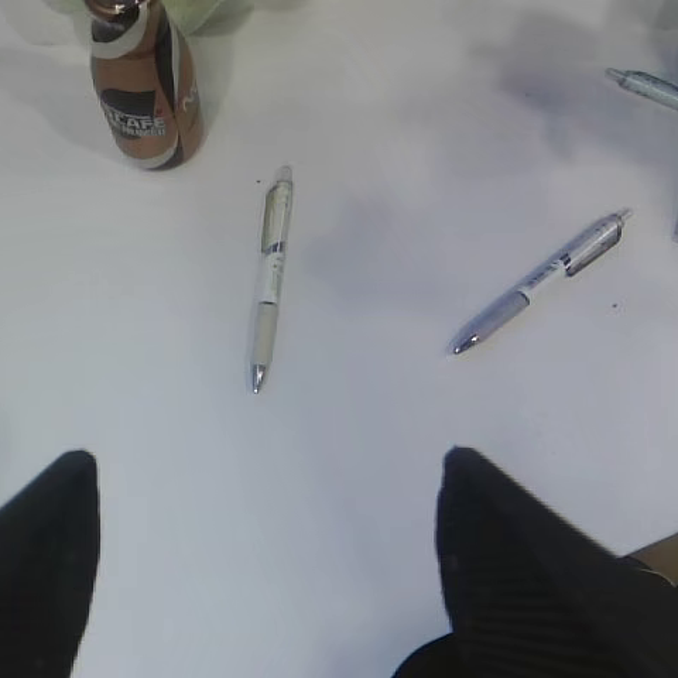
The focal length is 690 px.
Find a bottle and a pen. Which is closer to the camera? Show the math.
Bottle: at (143, 69), depth ≈ 35.8 cm
Pen: at (598, 239), depth ≈ 42.8 cm
Compare the depths: 35.8 < 42.8
Closer: bottle
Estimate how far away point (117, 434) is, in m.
0.402
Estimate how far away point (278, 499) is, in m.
0.392
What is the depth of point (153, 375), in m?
0.412
